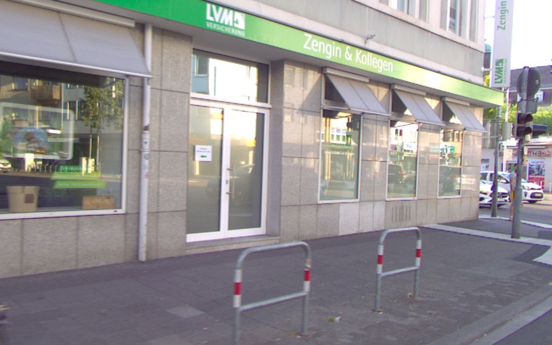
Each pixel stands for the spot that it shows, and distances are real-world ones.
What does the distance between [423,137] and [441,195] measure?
70.3 inches

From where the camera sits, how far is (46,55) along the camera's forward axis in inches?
200

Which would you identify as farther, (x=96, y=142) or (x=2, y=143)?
(x=96, y=142)

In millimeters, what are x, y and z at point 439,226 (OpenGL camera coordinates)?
(3844, -1242, -12425)

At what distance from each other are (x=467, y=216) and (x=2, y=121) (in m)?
12.8

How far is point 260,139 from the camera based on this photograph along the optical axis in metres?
9.36

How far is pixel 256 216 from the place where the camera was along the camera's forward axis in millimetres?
9383

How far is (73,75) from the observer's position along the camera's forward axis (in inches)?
305

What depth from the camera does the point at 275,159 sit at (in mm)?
9138

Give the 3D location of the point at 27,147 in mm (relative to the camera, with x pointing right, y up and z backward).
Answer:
(-3289, 318, -6146)

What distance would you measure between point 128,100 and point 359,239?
5284 millimetres

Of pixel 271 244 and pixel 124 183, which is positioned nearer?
pixel 124 183

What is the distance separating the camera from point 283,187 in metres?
9.08

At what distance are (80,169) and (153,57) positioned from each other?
2.14 meters

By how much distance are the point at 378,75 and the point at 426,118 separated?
58.3 inches

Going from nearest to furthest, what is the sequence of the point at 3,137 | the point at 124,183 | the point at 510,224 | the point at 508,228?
the point at 3,137, the point at 124,183, the point at 508,228, the point at 510,224

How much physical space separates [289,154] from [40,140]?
175 inches

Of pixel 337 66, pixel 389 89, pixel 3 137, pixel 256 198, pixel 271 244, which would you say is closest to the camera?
pixel 3 137

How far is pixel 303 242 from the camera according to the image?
353 inches

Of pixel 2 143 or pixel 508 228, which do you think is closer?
pixel 2 143

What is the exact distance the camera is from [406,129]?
1308 cm

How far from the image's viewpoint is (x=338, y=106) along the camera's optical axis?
33.4ft

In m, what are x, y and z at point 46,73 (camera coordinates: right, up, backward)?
(-4.21, 1.76, -8.55)
